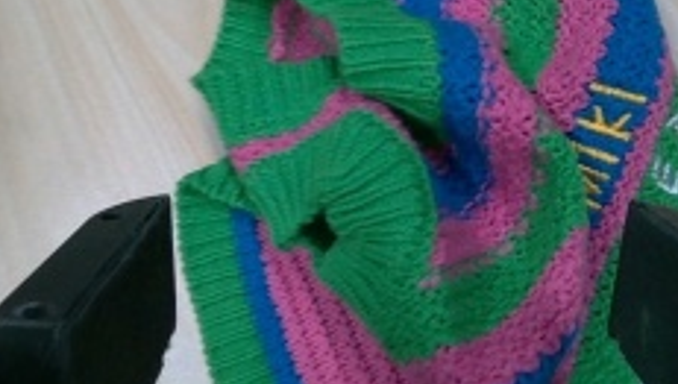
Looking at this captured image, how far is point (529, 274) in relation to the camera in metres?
0.139

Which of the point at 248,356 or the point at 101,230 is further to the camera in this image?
the point at 248,356

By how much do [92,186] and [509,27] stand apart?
0.138m

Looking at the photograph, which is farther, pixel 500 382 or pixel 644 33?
pixel 644 33

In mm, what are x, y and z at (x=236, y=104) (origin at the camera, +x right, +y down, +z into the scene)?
(-29, -25, 178)

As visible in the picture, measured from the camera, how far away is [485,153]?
0.146 meters

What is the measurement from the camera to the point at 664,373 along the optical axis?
8.6cm

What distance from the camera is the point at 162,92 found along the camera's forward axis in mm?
212

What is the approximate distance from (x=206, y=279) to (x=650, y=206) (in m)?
0.127

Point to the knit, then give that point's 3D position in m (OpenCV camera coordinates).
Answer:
(444, 189), at (0.024, -0.001, 0.149)

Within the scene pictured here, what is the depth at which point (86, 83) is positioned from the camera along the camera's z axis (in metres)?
0.219

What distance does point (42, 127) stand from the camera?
0.714 ft

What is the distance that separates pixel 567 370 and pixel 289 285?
0.254 ft

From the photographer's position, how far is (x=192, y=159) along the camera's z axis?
20.2 cm

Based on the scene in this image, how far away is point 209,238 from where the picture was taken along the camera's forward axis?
18.7 cm

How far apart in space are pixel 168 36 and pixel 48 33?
0.049 metres

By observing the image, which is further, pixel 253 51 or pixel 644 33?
pixel 253 51

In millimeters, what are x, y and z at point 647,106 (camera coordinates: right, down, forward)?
(76, -21, 158)
